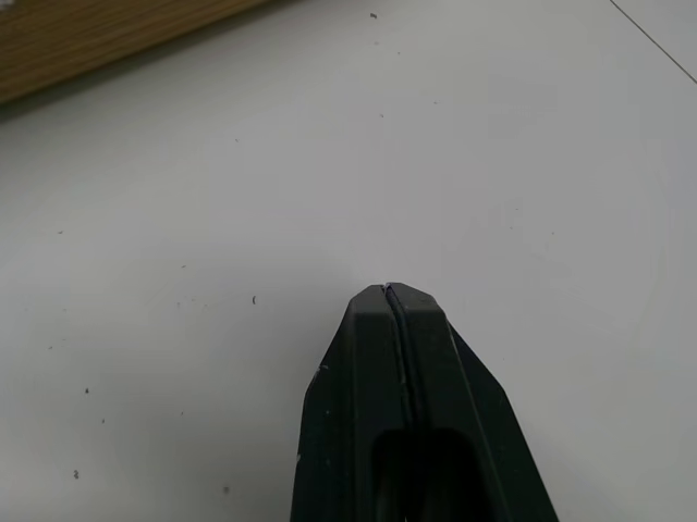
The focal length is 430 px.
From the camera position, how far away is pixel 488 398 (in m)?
0.063

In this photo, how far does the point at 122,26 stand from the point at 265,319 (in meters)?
0.093

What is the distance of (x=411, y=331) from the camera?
0.069 meters

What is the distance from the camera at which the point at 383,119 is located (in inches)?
5.56

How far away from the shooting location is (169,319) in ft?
0.324

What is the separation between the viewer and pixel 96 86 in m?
0.123

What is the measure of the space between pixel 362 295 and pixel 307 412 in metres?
0.028

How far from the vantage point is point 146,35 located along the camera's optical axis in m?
0.126

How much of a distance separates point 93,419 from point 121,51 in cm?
10.2

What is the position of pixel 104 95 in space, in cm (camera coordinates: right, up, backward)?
(-6.9, 4.8, -12.3)

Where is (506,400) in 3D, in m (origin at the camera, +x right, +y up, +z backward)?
(0.025, -0.021, -0.064)

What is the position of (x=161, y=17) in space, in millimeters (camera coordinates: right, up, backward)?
(-53, 72, -125)

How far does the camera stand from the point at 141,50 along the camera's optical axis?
0.129 m

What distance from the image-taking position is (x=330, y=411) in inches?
2.42

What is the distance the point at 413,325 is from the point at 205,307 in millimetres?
55

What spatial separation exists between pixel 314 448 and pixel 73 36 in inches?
4.77

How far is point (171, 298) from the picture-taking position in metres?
0.101
